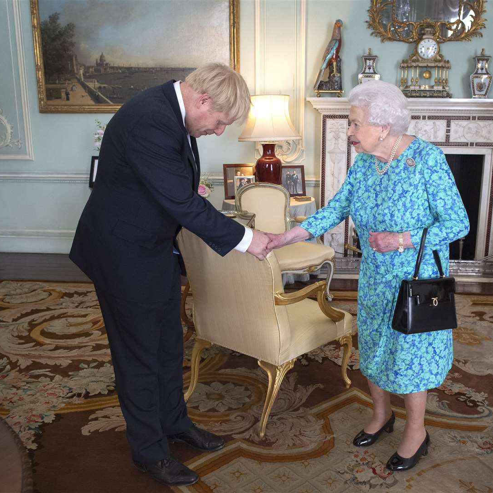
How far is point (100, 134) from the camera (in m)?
5.340
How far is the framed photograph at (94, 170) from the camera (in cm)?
545.7
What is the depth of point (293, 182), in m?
5.121
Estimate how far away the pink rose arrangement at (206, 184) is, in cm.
421.1
